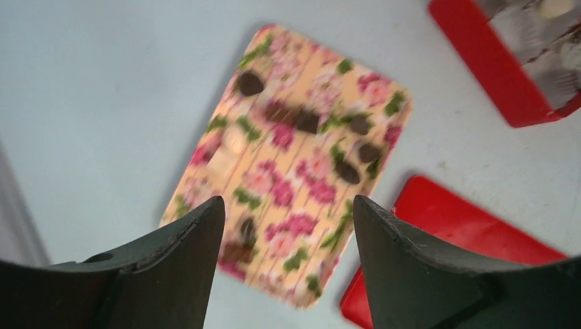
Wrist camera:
Counting only the direction the gripper points, the flower-print tray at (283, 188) is ahead of the jaw tips by 0.128 m.
The red box at (517, 97) is located 0.332 m from the end effector's fingertips.
The left-right offset of the flower-print tray with respect to the end effector is 0.009 m to the left.
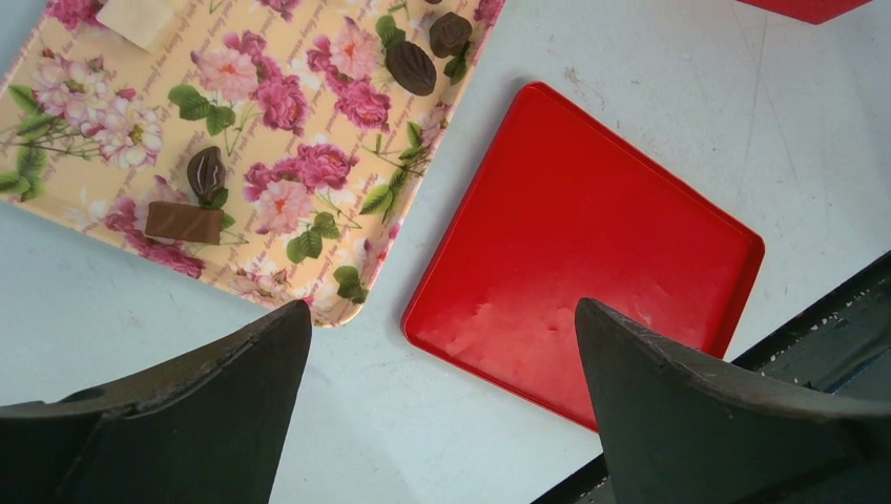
Counting only the direction the gripper points, the brown bar at (178, 221) is ahead of the jaw tips by 0.092 m.
The flower-print tray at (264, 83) is located 0.202 m from the end effector's fingertips.
The left-right offset of the brown bar at (178, 221) with respect to the end effector is 0.148 m to the left.
